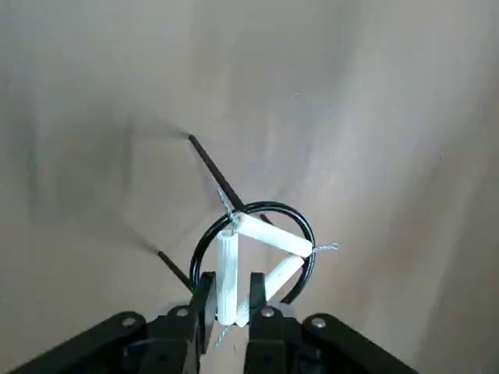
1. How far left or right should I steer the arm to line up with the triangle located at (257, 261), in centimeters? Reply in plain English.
Compared with the fingertips, the triangle located at (257, 261) sits off to the side by 1.3 centimeters right.
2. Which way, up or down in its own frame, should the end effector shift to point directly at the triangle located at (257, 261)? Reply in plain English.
To aim directly at the triangle located at (257, 261), the end effector must shift, in its own frame, down.
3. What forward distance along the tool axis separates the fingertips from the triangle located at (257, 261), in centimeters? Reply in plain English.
The along-axis distance from the fingertips to the triangle located at (257, 261) works out to 17.8 centimeters.
